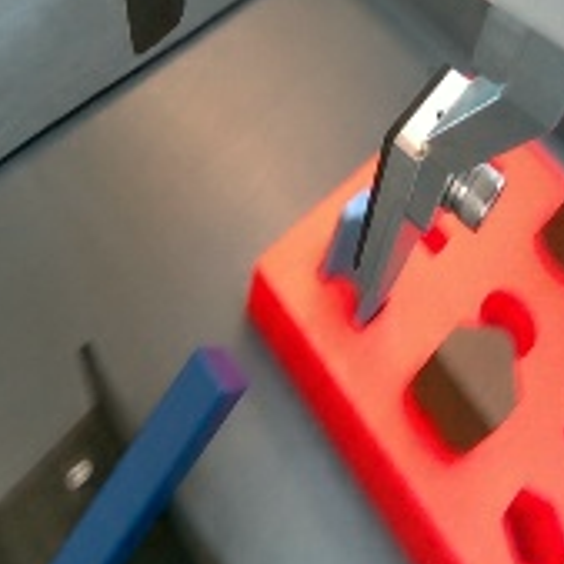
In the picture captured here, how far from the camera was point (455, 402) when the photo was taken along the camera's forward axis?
283mm

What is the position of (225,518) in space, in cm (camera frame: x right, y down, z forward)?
(-3.5, 10.8, 32.4)

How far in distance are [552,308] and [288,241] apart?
17.9 centimetres

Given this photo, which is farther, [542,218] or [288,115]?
[288,115]

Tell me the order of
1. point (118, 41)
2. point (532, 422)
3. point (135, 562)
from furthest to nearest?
1. point (118, 41)
2. point (532, 422)
3. point (135, 562)

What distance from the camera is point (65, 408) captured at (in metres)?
0.327

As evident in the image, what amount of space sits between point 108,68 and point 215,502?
0.274 m

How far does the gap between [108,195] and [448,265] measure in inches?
9.87

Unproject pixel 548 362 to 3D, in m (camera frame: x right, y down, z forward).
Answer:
(0.168, 0.037, 0.349)

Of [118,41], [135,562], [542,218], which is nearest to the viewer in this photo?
[135,562]

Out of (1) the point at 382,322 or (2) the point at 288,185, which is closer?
(1) the point at 382,322

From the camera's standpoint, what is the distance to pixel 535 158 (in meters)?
0.415

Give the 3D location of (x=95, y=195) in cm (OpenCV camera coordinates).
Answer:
(-14.4, -5.0, 38.8)

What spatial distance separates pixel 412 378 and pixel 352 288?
0.054 metres

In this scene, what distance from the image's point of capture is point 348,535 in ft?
1.100

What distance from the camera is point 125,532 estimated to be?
236 mm

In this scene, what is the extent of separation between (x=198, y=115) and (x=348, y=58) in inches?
6.13

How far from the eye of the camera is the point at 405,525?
1.057 feet

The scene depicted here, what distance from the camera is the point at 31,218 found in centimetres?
37.0

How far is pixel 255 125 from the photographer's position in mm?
442

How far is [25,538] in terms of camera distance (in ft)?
0.953

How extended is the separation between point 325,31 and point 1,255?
0.330 meters

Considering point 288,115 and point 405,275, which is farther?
point 288,115
